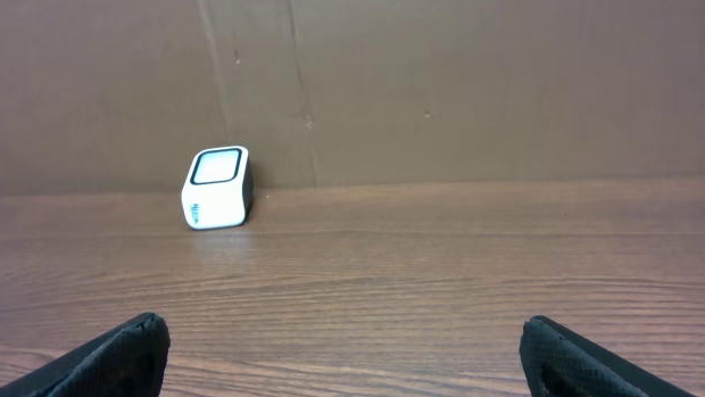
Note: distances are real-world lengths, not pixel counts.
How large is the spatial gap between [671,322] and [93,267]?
2.072 ft

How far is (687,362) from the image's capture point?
0.914 ft

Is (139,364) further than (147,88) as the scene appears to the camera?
No

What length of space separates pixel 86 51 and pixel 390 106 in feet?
1.714

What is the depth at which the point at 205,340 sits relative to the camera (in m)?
0.344

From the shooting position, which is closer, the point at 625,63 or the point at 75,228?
the point at 625,63

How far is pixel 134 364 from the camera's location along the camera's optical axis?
3.16 inches

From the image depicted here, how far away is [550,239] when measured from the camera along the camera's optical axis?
43.9cm

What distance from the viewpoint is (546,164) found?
572 millimetres

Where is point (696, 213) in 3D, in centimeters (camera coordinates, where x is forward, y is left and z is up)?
(46.0, -42.7, -1.8)

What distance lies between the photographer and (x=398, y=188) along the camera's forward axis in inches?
24.03

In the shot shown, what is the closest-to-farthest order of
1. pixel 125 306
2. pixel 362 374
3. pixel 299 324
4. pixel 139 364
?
pixel 139 364, pixel 362 374, pixel 299 324, pixel 125 306

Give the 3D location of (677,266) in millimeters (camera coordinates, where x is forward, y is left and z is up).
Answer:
(375, -329, -69)

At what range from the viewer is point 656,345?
294mm

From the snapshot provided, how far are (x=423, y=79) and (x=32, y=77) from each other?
2.277ft

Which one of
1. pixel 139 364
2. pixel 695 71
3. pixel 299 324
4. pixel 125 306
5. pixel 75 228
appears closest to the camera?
pixel 139 364

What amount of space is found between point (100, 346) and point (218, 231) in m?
0.486

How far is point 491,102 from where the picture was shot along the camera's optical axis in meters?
0.547

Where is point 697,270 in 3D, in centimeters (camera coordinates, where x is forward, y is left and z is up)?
(36.7, -34.1, -7.1)

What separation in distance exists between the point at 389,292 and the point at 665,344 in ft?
0.749

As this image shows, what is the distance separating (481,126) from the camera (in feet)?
1.849

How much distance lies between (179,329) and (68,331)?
0.397 feet

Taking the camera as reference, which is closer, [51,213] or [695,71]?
[695,71]
